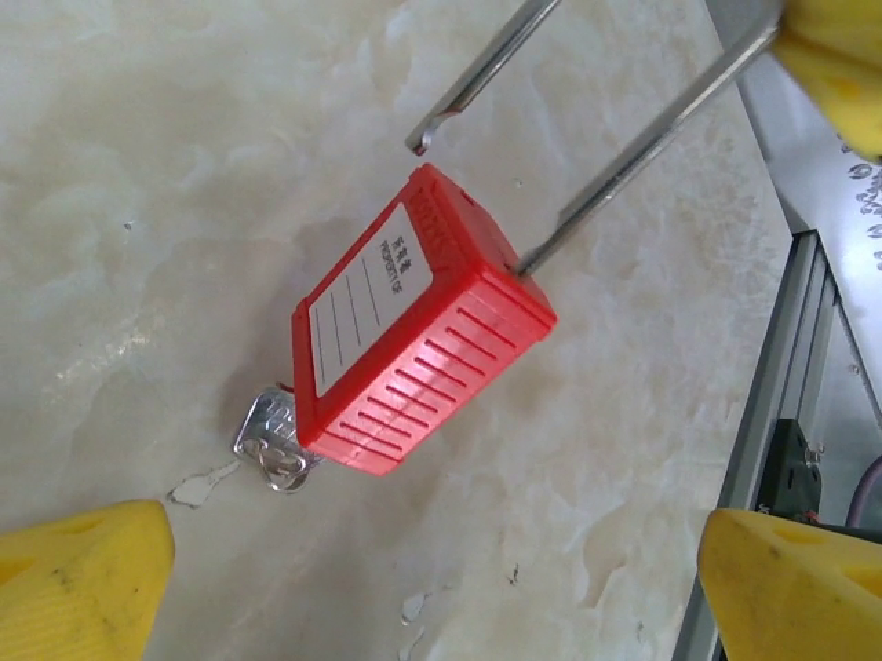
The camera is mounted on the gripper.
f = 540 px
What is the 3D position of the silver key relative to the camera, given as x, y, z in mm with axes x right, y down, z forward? (-37, 25, 129)
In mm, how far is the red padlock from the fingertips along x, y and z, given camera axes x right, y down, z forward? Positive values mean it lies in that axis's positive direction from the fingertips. (-4, -35, -9)
